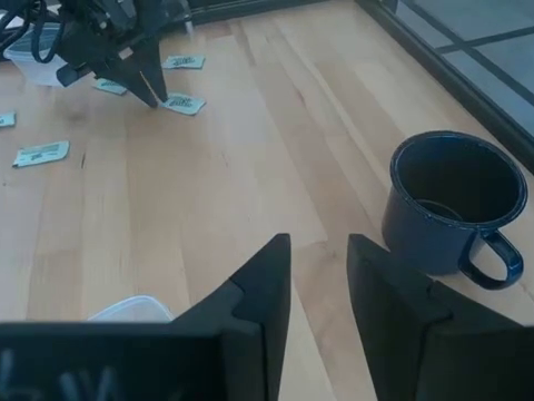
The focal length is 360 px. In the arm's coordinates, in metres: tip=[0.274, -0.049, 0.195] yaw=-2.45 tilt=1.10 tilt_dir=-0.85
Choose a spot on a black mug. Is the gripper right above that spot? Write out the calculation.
Black mug: at (457, 196)
Spot straight below the gripper: below the picture
Gap right in the picture ≈ 0.145 m
Gap up in the picture ≈ 0.176 m
Picture right, in the arm's axes = (cos(yaw), sin(yaw)) = (cos(-2.45), sin(-2.45)) = (-0.770, -0.638)
Picture up, in the arm's axes = (-sin(yaw), cos(yaw)) = (0.638, -0.770)
Move = gap right * picture right + gap up * picture up = 0.145 * (-0.770, -0.638) + 0.176 * (0.638, -0.770) = (0.001, -0.228) m
New position = tip + move = (0.274, -0.049) + (0.001, -0.228) = (0.275, -0.277) m
Length of the move = sqrt(0.001^2 + (-0.228)^2) = 0.228 m
Lined up (within 0.02 m)? 0.228 >= 0.02, so no
